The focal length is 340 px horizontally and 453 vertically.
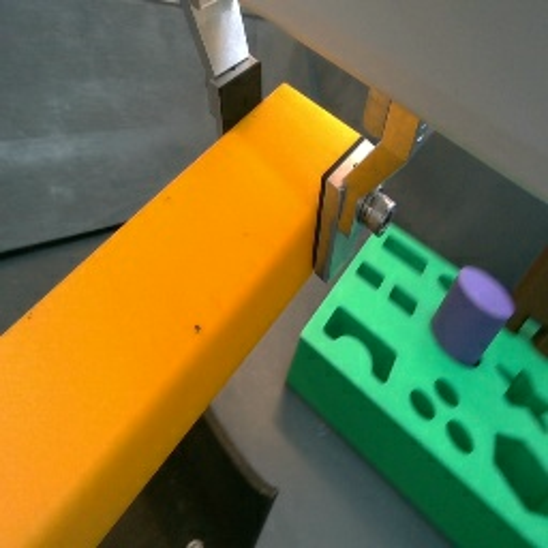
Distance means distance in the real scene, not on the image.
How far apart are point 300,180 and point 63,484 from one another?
0.094 meters

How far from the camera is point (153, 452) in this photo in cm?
9.5

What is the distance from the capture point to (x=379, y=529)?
0.836 feet

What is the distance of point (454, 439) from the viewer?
27.6 cm

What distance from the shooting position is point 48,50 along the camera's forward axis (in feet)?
1.146

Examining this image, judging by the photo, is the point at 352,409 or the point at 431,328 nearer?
the point at 352,409

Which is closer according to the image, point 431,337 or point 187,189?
point 187,189

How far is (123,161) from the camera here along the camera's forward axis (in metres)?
0.385

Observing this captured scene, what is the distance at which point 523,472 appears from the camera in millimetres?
278

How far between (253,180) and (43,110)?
1.099 feet

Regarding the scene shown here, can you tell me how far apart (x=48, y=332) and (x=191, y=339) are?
41 mm

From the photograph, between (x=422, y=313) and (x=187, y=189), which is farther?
(x=422, y=313)

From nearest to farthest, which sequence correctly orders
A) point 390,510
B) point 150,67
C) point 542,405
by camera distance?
point 390,510 → point 542,405 → point 150,67

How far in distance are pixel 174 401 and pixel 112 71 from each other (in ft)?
1.286

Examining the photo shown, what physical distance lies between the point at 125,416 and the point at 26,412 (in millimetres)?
26

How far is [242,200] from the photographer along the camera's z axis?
11.3 cm

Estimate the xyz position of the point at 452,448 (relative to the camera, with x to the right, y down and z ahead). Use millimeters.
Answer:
(141, 100, 253)

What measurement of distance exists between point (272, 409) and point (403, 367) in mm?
118

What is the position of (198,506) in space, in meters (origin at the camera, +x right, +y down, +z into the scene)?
(-0.048, 0.119, 0.226)

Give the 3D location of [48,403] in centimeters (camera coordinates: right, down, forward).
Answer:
(-5.7, 2.5, 8.6)

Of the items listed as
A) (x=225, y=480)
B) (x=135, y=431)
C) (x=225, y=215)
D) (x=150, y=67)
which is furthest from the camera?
(x=150, y=67)

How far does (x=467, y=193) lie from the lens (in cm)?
47.3

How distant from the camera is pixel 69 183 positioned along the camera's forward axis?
349 millimetres
